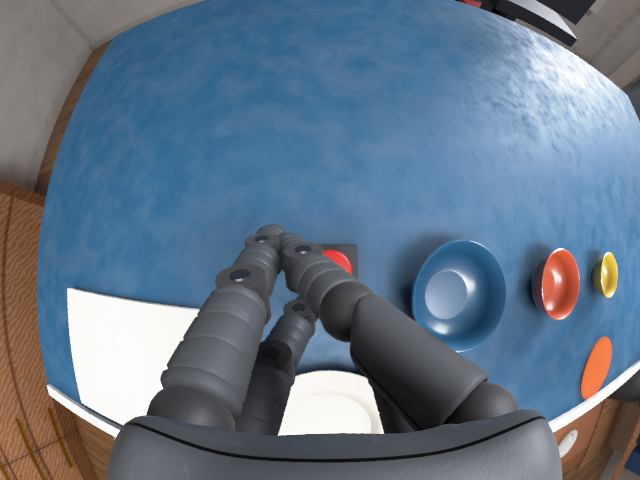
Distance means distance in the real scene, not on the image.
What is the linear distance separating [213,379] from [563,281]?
1.461ft

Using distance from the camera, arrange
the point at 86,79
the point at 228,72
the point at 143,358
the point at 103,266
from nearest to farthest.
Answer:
the point at 143,358
the point at 103,266
the point at 228,72
the point at 86,79

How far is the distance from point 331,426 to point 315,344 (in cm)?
11.3

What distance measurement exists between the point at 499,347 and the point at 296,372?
27.2 centimetres

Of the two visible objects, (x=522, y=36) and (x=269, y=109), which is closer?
(x=269, y=109)

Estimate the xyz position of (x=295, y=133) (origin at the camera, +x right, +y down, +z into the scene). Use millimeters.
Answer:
(-32, -140, 315)

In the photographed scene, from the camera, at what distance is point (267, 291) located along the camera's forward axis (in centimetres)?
8.3

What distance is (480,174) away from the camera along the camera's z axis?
0.300 metres

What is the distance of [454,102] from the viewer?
31.8cm

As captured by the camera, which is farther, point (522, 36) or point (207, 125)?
point (522, 36)

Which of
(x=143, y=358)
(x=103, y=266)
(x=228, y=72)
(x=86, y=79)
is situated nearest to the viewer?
(x=143, y=358)

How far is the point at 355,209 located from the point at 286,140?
128mm

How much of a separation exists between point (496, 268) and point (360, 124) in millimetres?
248

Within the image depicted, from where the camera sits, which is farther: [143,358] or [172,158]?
[172,158]

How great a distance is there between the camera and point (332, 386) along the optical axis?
25.3 cm

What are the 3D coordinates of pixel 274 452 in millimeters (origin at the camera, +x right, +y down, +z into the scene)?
(-6, 29, 26)

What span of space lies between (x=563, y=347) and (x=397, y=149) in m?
0.425

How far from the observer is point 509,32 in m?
0.355

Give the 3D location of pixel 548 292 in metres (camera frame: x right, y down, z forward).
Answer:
(0.339, 0.078, 0.264)

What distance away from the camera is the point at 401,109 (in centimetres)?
31.7

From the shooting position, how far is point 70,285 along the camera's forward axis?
295 mm

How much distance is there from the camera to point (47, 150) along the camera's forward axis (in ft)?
4.174

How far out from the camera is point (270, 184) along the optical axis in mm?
305
